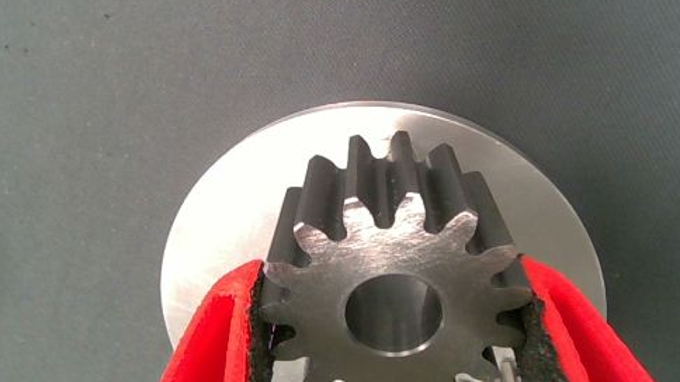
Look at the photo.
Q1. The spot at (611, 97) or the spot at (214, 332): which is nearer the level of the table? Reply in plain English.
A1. It's the spot at (611, 97).

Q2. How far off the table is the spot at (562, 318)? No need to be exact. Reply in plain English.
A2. Its height is 0.08 meters.

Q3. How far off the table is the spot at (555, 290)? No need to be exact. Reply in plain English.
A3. It's 0.07 meters up.

